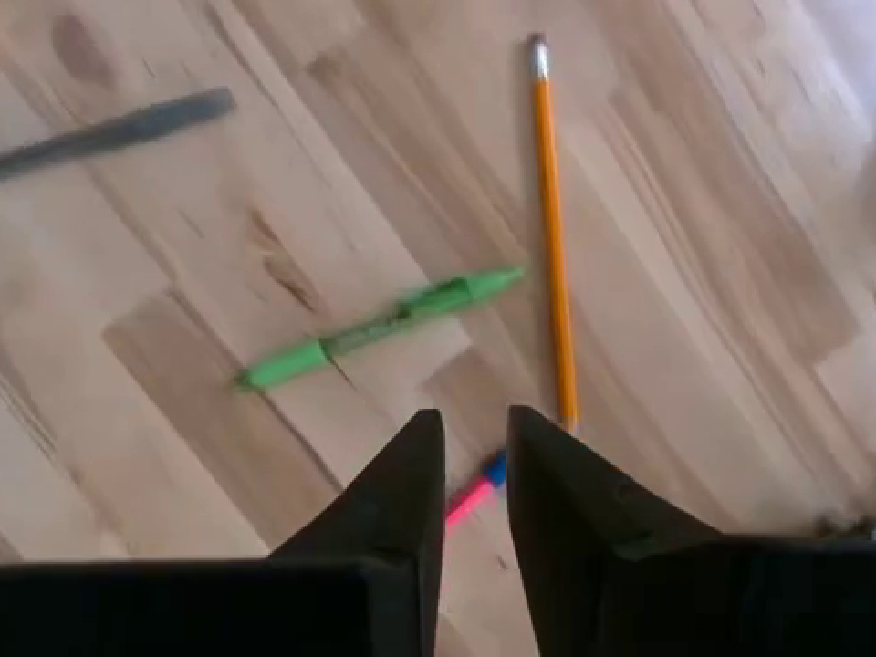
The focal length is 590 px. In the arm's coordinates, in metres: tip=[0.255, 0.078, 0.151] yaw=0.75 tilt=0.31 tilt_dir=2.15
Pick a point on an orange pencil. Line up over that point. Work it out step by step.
Orange pencil: pixel (552, 229)
Where the gripper would land: (418, 351)
Gap right in the image ~ 0.062 m
Gap up in the image ~ 0.057 m
Image right, in the arm's axes = (cos(yaw), sin(yaw)) = (cos(0.75), sin(0.75)) = (0.732, 0.682)
Image up, in the arm's axes = (-sin(yaw), cos(yaw)) = (-0.682, 0.732)
Move = gap right * image right + gap up * image up = 0.062 * (0.732, 0.682) + 0.057 * (-0.682, 0.732) = (0.007, 0.084) m
Goal = tip + move = (0.255, 0.078) + (0.007, 0.084) = (0.262, 0.162) m
Length of the move = sqrt(0.007**2 + 0.084**2) = 0.084 m
Lined up to begin with (within 0.02 m)? 0.084 >= 0.02, so no
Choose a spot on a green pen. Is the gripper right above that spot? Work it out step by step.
Green pen: pixel (376, 331)
Where the gripper would land: (418, 351)
Gap right in the image ~ -0.019 m
Gap up in the image ~ 0.009 m
Image right, in the arm's axes = (cos(yaw), sin(yaw)) = (cos(0.75), sin(0.75)) = (0.732, 0.682)
Image up, in the arm's axes = (-sin(yaw), cos(yaw)) = (-0.682, 0.732)
Move = gap right * image right + gap up * image up = -0.019 * (0.732, 0.682) + 0.009 * (-0.682, 0.732) = (-0.020, -0.006) m
Goal = tip + move = (0.255, 0.078) + (-0.020, -0.006) = (0.235, 0.072) m
Length of the move = sqrt((-0.020)**2 + (-0.006)**2) = 0.021 m
Lined up (within 0.02 m)? 0.021 >= 0.02, so no
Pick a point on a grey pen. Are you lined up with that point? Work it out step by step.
Grey pen: pixel (53, 150)
Where the gripper would land: (418, 351)
Gap right in the image ~ -0.157 m
Gap up in the image ~ 0.087 m
Image right, in the arm's axes = (cos(yaw), sin(yaw)) = (cos(0.75), sin(0.75)) = (0.732, 0.682)
Image up, in the arm's axes = (-sin(yaw), cos(yaw)) = (-0.682, 0.732)
Move = gap right * image right + gap up * image up = -0.157 * (0.732, 0.682) + 0.087 * (-0.682, 0.732) = (-0.174, -0.043) m
Goal = tip + move = (0.255, 0.078) + (-0.174, -0.043) = (0.081, 0.035) m
Length of the move = sqrt((-0.174)**2 + (-0.043)**2) = 0.179 m
Lined up (within 0.02 m)? 0.179 >= 0.02, so no
